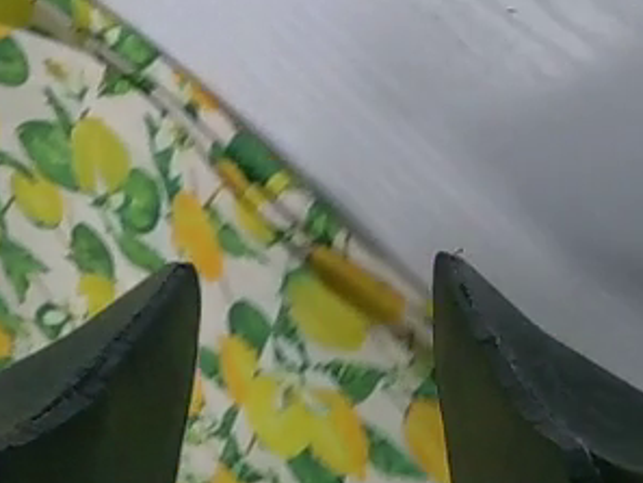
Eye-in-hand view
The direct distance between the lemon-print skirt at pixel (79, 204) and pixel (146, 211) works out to 3.4 cm.
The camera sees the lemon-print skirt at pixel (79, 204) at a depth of 25.6 cm.
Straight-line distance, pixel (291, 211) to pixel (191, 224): 3.6 cm.
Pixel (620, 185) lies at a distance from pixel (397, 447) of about 8.1 cm.
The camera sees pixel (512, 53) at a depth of 15.1 cm.
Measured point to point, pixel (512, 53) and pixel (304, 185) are 6.4 cm apart.
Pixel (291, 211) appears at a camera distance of 19.6 cm.
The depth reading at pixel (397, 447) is 19.5 cm.
